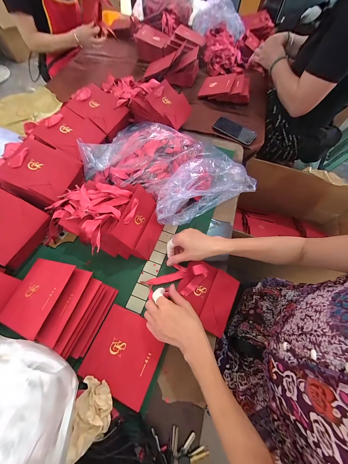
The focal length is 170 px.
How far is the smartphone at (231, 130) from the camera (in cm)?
67.4
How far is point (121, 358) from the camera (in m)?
0.352
